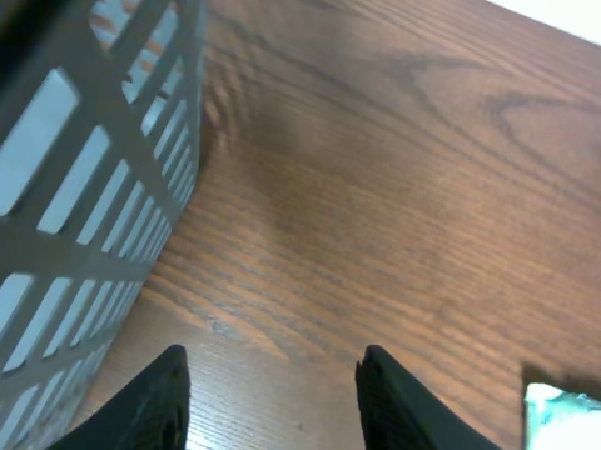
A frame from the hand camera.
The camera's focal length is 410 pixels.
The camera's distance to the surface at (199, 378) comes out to 27.8 cm.
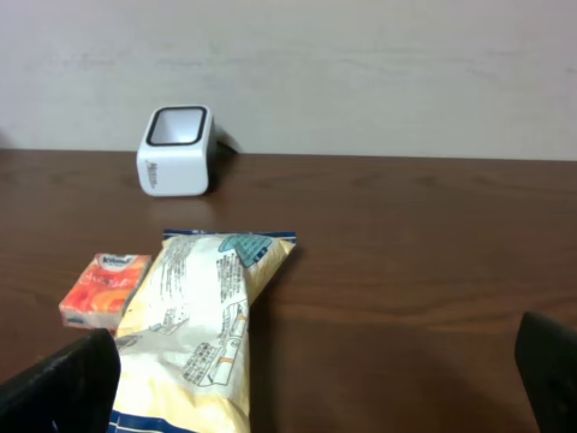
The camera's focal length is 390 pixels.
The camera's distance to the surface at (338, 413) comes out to 25.0 cm.
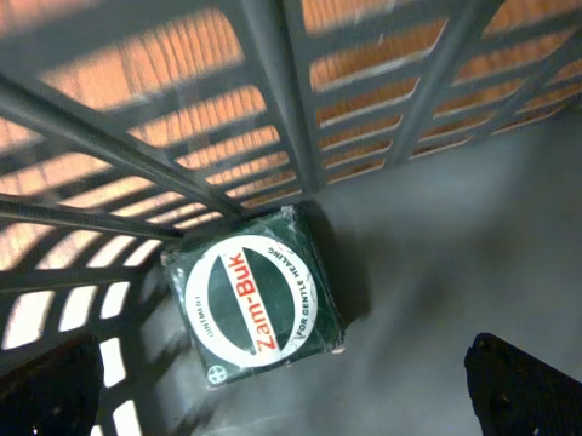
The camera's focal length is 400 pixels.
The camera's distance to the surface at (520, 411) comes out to 7.2 cm.
